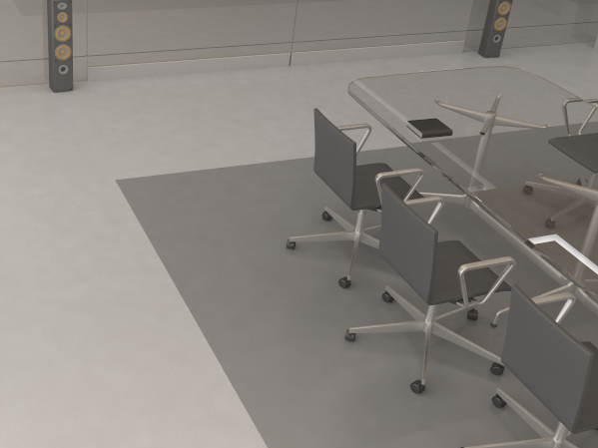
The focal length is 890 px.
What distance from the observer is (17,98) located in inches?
245

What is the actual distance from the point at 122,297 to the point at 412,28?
14.2 feet

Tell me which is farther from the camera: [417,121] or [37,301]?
[417,121]

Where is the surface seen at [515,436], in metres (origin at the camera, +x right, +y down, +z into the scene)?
(0.91, 0.90, 3.87)

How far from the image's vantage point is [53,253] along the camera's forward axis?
461cm

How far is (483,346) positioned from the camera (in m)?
4.38

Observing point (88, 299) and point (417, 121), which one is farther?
point (417, 121)

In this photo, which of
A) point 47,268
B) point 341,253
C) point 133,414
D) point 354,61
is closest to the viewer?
point 133,414

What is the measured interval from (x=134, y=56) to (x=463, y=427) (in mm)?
4052

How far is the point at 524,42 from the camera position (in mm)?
8353

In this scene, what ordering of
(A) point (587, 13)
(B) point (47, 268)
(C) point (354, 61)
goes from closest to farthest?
1. (B) point (47, 268)
2. (C) point (354, 61)
3. (A) point (587, 13)

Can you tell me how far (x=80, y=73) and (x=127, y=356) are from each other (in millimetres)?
3250

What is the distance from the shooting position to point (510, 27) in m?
8.19

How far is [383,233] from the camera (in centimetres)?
410

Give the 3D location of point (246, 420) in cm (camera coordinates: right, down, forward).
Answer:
(-22, 83, 374)

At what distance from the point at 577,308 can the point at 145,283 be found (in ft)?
7.35

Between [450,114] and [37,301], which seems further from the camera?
[450,114]

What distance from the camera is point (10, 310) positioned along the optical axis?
4154mm

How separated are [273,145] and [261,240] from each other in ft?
4.09

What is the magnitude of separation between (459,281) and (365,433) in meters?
0.75

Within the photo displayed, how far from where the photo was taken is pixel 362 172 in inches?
192

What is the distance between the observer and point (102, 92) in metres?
6.48

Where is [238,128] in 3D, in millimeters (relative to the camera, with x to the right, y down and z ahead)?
(-428, -674, 6199)
